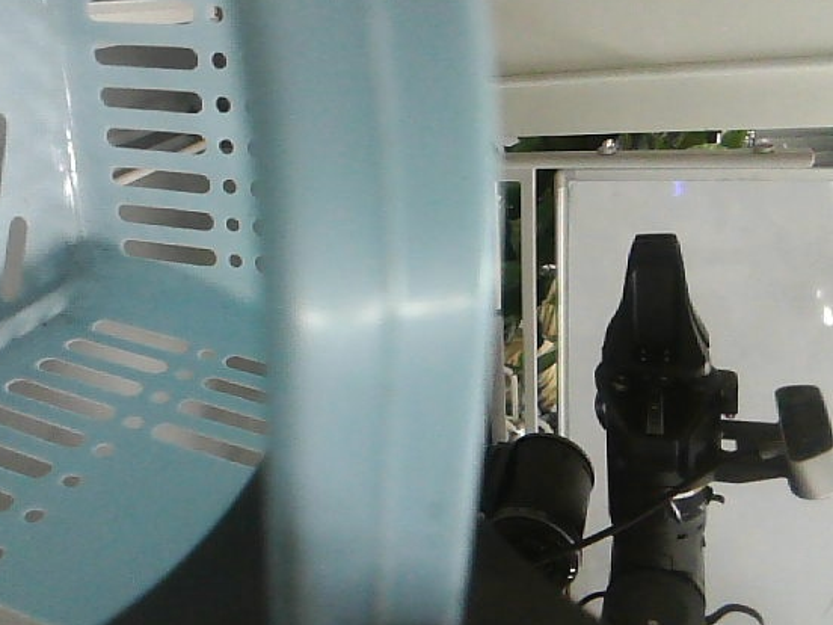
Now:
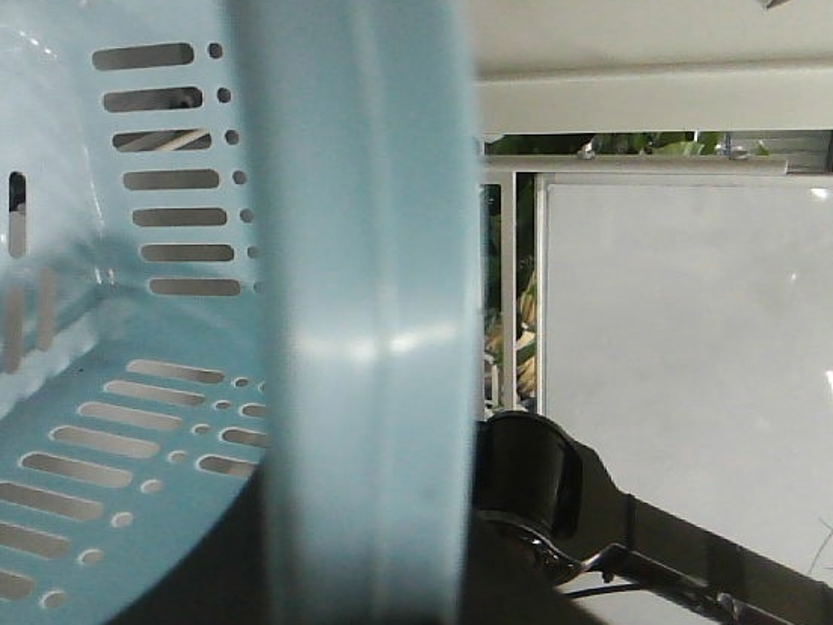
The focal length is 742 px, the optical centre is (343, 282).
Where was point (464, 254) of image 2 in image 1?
moved
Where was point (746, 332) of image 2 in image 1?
[773, 331]
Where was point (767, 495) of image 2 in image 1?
[798, 501]
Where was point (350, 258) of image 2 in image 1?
moved
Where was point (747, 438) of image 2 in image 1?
hidden
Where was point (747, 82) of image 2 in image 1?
[770, 80]
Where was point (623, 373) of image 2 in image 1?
hidden
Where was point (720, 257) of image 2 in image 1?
[746, 254]
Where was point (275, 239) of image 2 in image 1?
moved
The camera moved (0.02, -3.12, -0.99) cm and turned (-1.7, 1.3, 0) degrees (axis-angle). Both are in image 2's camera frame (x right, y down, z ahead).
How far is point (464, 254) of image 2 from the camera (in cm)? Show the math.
Same point in image 1: it moved, so can't triangulate
Estimated depth ≈ 6.4 cm
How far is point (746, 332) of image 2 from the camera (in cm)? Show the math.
Same point in image 1: (773, 331)
Lens distortion: small
Corrected for the turn = (773, 331) rotated by (1.7, -1.3, 0) degrees = (750, 308)
Disparity in y = 308 - 332 = -24 px
Pixels from centre = 308 - 282 = 26 px
Depth = (focal length × move down - pixels from centre × move ahead) / disparity = (742 × (-3.12) - 26 × (-0.99)) / (-24) = (-2315.04 - (-25.74)) / (-24) = -2289.3 / (-24) = 95.4 cm
